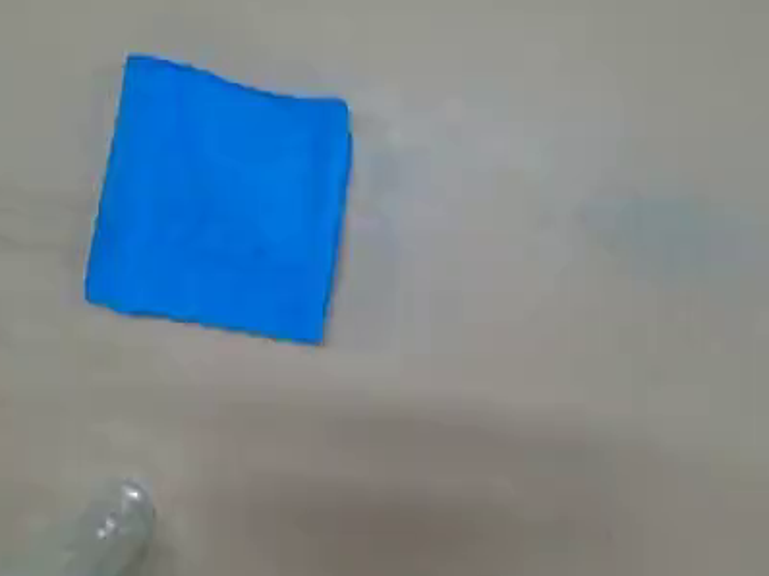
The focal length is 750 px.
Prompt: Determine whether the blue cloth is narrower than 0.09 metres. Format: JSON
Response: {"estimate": false}

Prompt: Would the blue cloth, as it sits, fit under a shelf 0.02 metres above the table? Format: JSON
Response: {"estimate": false}

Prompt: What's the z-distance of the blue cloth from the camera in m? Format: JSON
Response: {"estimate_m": 0.561}

